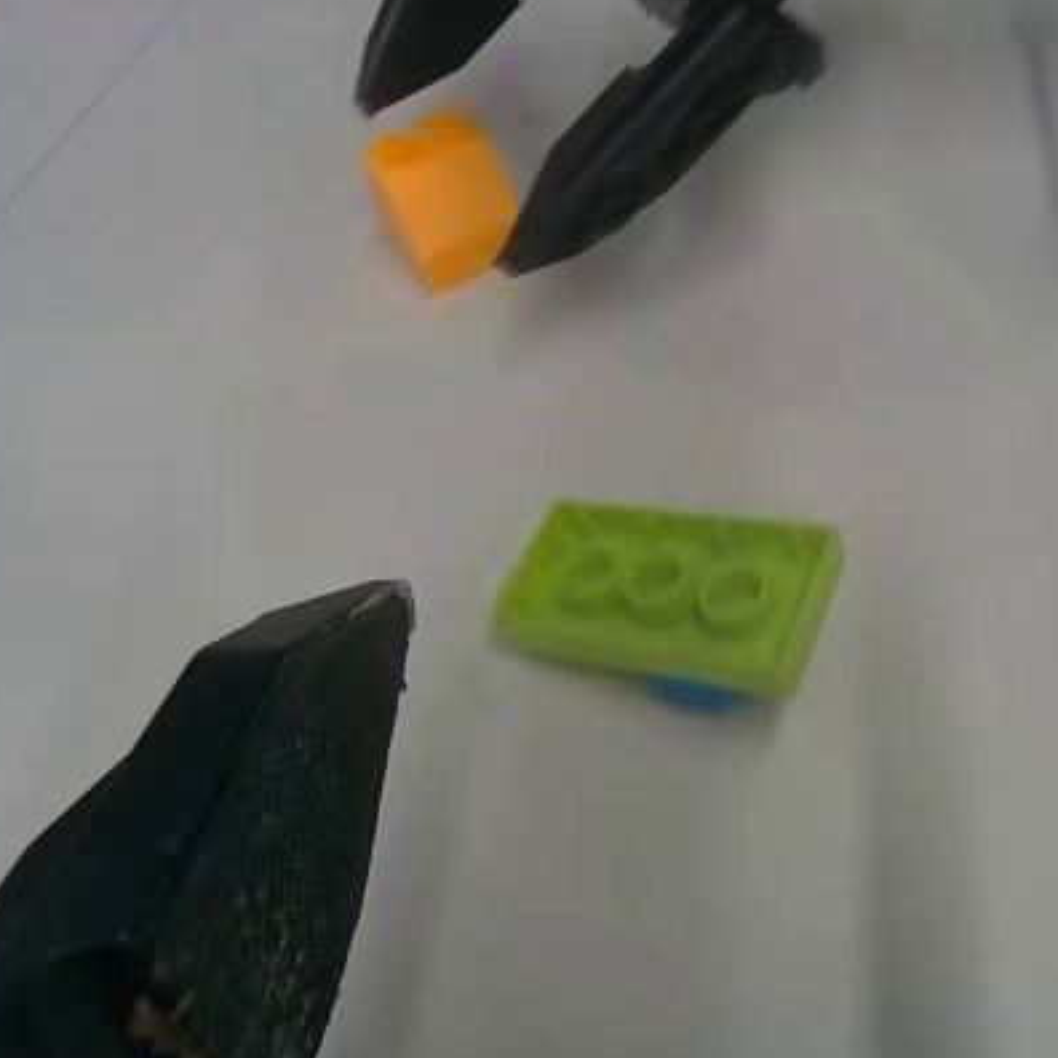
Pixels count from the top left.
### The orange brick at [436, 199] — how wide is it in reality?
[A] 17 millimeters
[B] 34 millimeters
[B] 34 millimeters

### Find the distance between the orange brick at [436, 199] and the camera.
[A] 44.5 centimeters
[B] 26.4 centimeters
[B] 26.4 centimeters

